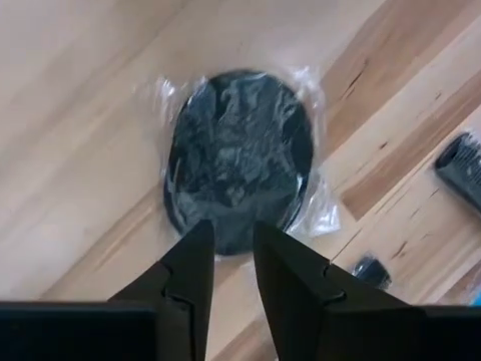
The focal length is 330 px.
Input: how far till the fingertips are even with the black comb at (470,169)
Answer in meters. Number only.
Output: 0.089
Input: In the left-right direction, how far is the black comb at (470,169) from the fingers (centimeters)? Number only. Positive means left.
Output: -15.0
